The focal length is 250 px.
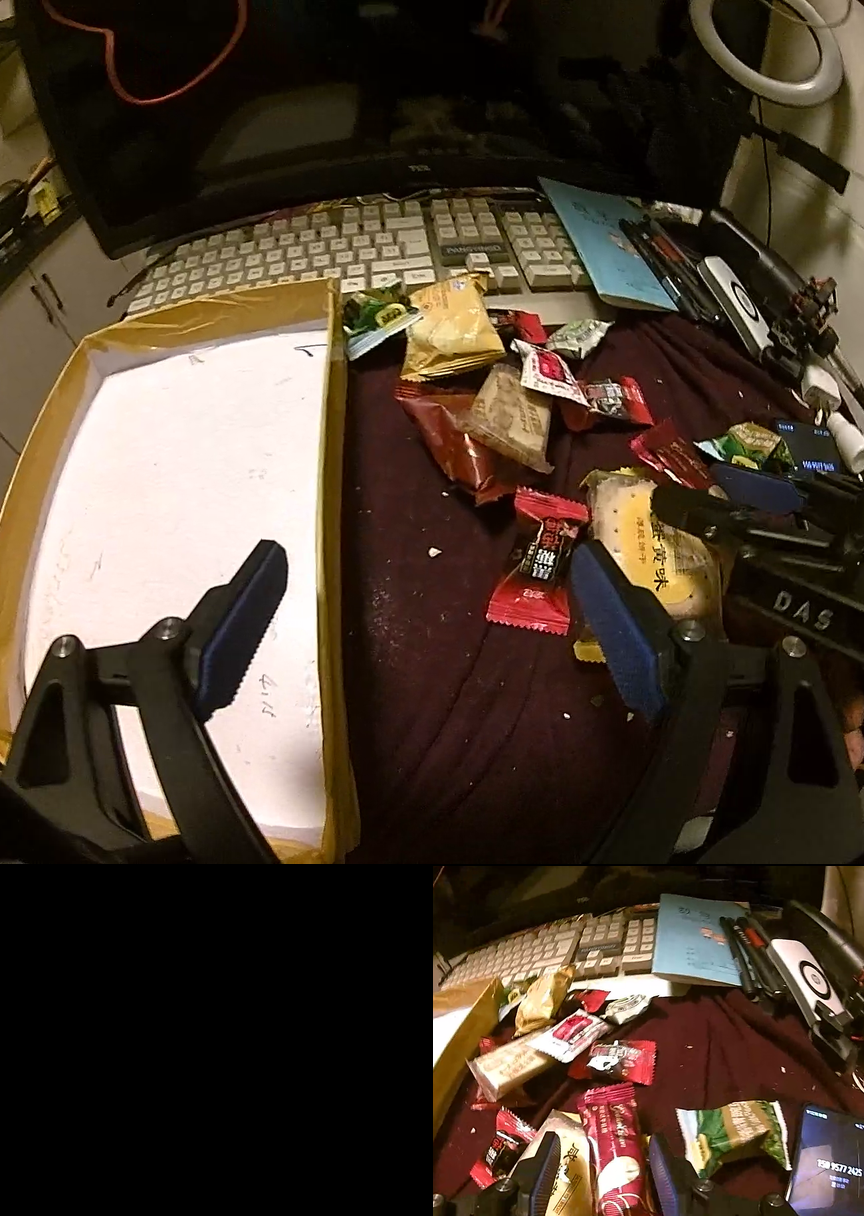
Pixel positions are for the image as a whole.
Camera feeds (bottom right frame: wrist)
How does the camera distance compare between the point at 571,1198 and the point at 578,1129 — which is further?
the point at 578,1129

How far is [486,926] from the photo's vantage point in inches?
13.55

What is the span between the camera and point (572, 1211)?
100 millimetres

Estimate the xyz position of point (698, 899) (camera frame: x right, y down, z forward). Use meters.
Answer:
(0.076, -0.195, 0.296)

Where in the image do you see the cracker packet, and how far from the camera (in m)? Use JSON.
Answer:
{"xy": [563, 1204], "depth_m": 0.102}

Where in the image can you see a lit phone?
(835, 1184)

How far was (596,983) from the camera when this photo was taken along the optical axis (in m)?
0.263

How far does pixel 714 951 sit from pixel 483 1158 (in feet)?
0.899

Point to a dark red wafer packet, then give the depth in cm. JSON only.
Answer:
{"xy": [620, 1164], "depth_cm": 10.6}

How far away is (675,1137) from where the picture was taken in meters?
0.141

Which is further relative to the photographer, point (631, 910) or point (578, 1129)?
point (631, 910)

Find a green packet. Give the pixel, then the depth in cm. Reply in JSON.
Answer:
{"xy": [731, 1136], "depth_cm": 11.3}

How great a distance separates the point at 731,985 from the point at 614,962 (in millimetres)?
126

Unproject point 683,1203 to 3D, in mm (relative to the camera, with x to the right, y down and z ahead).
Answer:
(14, 51, 67)

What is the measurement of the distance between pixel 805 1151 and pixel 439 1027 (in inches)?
17.67

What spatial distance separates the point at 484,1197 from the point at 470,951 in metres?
0.507

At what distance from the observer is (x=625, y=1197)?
9.5 centimetres

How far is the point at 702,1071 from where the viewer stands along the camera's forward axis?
0.172 meters

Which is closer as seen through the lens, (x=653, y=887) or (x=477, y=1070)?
(x=477, y=1070)

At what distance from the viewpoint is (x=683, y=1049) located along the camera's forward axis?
0.189m

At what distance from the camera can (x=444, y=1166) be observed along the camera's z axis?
5.24 inches
